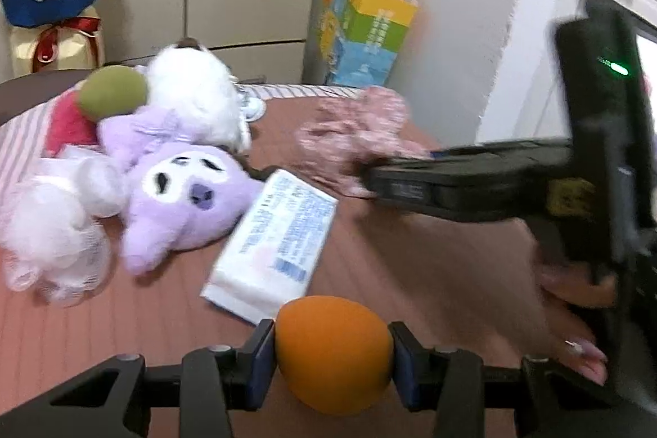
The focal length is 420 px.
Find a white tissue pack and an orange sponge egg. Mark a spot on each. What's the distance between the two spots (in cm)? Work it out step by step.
White tissue pack: at (266, 264), depth ≈ 18.9 cm
Orange sponge egg: at (334, 348), depth ≈ 12.1 cm
Offset across the image ≈ 3.6 cm
Depth offset = 18.9 - 12.1 = 6.8 cm
Total distance = √(offset across the image² + depth offset²) = √(3.6² + 6.8²) = 7.7 cm
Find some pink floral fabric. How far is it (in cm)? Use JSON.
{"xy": [353, 133], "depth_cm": 26.8}
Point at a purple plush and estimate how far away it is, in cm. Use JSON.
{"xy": [190, 193], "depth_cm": 21.2}
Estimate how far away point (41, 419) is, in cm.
5.8
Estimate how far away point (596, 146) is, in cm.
10.9
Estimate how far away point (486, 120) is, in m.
0.639
